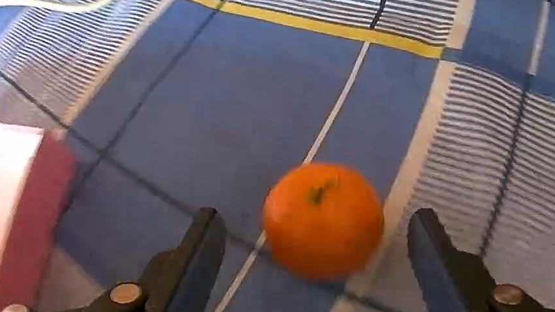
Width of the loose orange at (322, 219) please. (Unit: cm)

Around 3.9 cm.

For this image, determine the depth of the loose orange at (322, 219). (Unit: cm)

Around 11.5 cm.

